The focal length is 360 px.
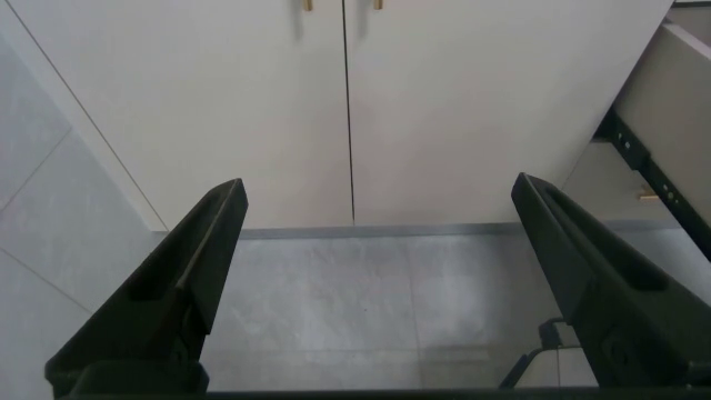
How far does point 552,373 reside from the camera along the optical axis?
45.4 centimetres

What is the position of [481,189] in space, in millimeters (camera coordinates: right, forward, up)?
(237, 660, 28)

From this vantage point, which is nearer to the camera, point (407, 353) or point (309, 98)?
point (309, 98)

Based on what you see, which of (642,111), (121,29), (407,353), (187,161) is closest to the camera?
(121,29)

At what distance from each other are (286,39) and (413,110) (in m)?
0.20

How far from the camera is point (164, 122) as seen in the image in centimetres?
53.9

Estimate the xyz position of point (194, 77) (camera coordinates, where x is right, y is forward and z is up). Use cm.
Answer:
(-21.2, 48.3, 17.2)

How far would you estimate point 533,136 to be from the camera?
1.855ft

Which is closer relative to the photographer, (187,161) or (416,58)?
(416,58)

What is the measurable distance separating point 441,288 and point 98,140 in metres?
0.68

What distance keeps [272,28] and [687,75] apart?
498 millimetres

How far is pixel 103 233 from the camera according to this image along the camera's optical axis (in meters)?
0.63

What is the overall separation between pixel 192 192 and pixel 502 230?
0.68m

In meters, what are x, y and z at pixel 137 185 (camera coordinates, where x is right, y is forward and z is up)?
(-0.385, 0.642, 0.036)

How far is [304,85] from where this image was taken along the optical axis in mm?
492

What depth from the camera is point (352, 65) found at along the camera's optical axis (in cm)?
47.0

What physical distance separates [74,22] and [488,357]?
81.2cm

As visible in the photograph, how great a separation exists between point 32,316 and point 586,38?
831mm

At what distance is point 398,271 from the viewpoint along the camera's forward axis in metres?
0.79

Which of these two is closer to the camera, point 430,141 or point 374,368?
point 430,141

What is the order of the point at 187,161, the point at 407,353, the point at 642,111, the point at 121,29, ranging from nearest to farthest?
the point at 121,29 < the point at 642,111 < the point at 187,161 < the point at 407,353

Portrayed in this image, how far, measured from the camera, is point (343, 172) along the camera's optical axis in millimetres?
622

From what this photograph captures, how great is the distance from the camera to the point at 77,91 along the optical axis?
0.50 m
